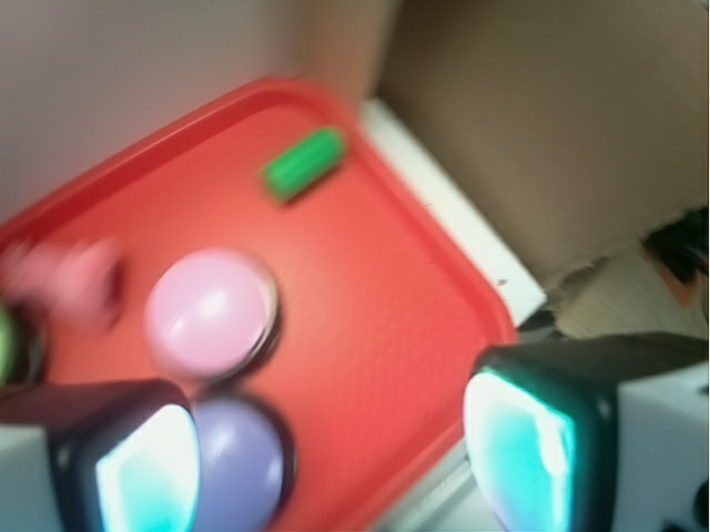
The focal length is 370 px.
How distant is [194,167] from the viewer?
0.300m

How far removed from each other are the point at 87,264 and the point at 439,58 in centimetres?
29.5

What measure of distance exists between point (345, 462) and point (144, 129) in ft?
0.968

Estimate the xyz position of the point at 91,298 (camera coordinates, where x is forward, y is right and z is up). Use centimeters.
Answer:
(24.5, -17.0, -1.9)

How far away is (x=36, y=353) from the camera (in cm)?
24.5

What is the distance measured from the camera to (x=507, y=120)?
251mm

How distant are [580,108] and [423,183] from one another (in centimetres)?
13.4

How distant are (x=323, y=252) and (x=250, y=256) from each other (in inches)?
2.25

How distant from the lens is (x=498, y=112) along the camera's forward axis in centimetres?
25.3

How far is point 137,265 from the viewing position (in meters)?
0.274

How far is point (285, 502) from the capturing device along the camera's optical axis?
0.770ft

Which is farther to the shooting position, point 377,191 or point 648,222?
point 377,191

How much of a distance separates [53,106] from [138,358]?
182 millimetres

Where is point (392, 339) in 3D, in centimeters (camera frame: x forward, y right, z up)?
(27.8, 4.2, -5.2)

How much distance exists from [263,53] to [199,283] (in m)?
0.201

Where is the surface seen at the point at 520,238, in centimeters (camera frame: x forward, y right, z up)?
(29.7, 15.1, 2.7)

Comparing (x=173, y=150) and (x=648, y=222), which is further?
(x=173, y=150)

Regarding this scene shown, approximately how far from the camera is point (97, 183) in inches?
10.79

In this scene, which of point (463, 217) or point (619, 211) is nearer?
point (619, 211)

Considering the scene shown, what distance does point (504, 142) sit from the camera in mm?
263

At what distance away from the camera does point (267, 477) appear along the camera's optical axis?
0.218m
